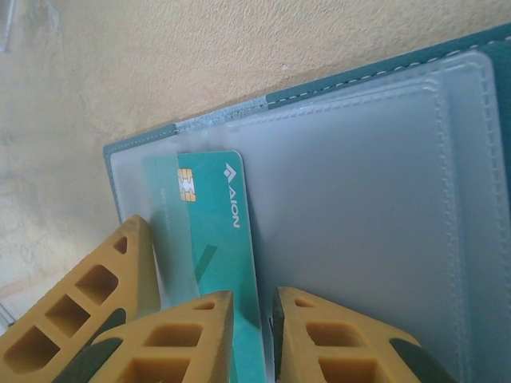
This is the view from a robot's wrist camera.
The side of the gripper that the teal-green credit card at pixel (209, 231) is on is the left.
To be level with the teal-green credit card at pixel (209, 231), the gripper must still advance 0.016 metres.
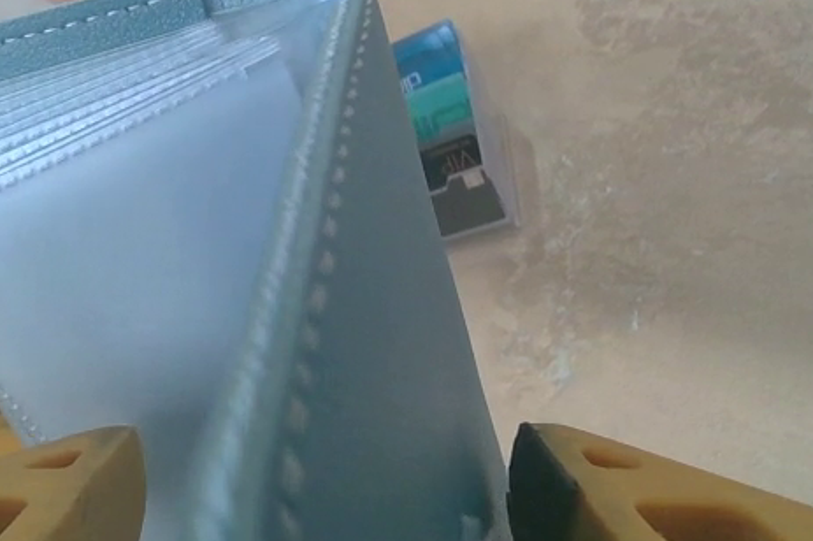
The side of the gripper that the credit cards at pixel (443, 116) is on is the right.
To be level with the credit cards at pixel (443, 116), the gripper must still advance 0.335 metres.
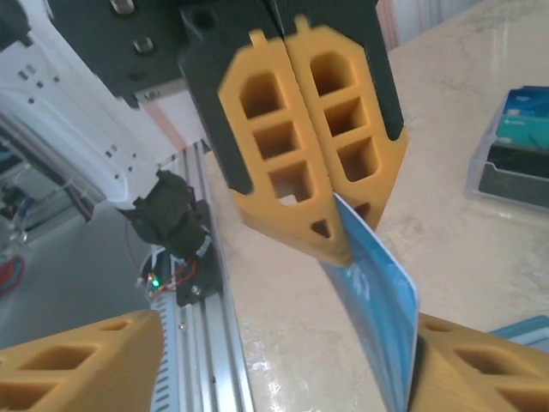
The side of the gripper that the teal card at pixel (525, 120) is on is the right.
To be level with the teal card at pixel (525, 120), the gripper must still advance 0.307 metres.
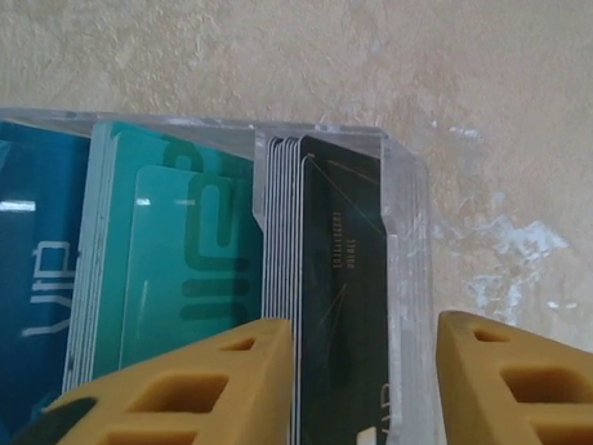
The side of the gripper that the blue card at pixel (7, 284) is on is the left.
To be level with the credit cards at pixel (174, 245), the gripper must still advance 0.028 metres.
